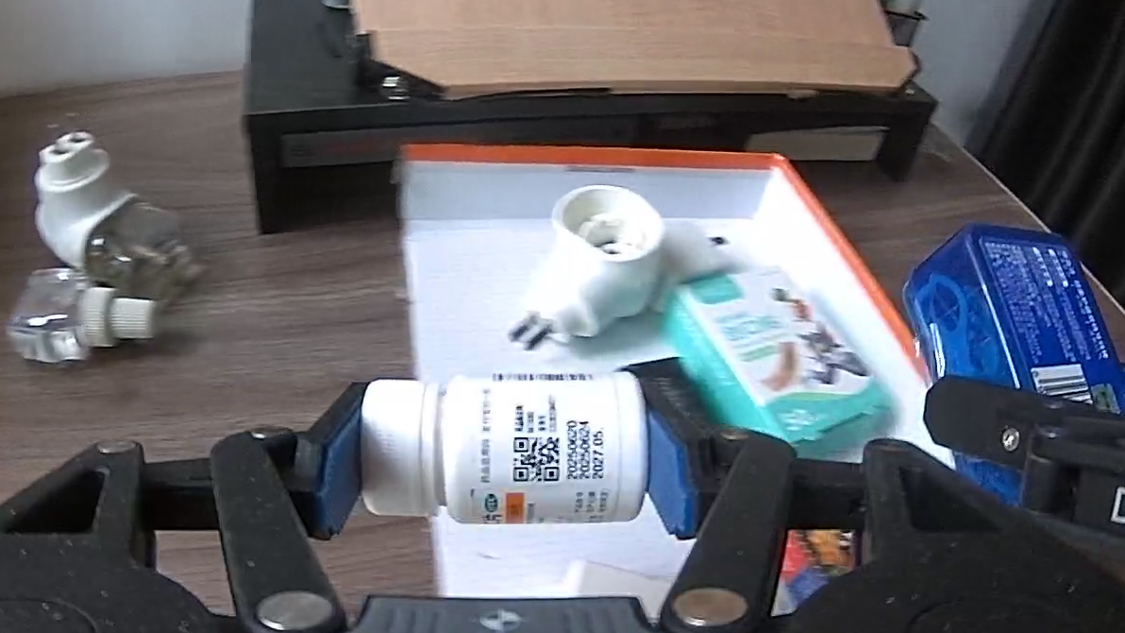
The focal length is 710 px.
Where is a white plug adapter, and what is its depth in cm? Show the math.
Location: (608, 271)
Opposite edges: (575, 336), (626, 189)
Size in pixels = sqrt((626 - 575)**2 + (336 - 189)**2) = 156 px
Real size ~ 7.4 cm
Depth = focal length * real size / size in pixels = 710 * 7.4 / 156 = 33.7 cm
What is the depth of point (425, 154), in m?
0.37
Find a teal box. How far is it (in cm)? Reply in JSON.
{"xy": [778, 356], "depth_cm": 30.3}
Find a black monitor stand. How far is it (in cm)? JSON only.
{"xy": [509, 134], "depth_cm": 39.4}
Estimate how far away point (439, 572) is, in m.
0.24
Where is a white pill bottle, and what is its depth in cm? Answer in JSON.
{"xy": [509, 460], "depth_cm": 12.2}
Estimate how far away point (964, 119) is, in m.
0.84
